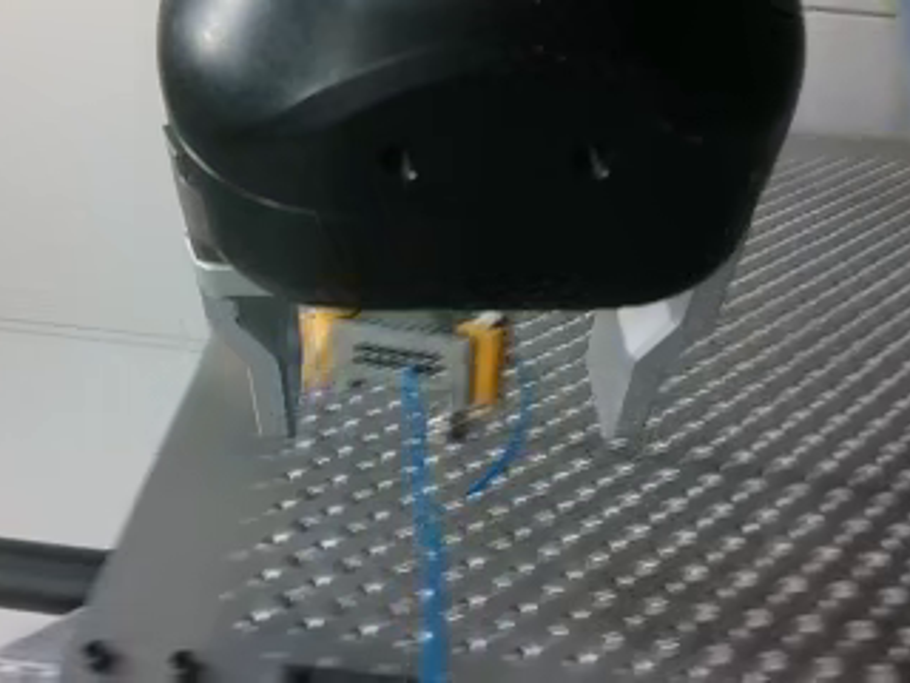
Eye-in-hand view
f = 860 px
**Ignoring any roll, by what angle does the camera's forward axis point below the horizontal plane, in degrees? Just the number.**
33

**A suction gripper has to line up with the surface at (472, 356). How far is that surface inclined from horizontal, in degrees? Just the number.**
82

